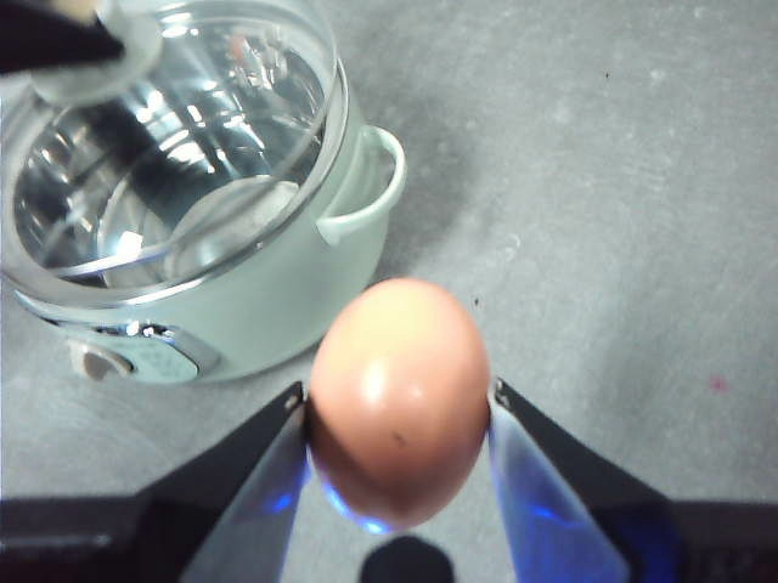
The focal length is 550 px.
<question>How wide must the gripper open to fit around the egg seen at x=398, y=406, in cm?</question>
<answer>Around 3.8 cm</answer>
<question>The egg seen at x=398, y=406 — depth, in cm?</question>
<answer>Around 10.6 cm</answer>
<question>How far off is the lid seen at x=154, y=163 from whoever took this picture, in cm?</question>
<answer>Around 43.1 cm</answer>
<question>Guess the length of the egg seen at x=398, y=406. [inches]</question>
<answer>Around 2.1 in</answer>
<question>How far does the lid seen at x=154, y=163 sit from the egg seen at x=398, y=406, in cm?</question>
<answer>Around 39.6 cm</answer>
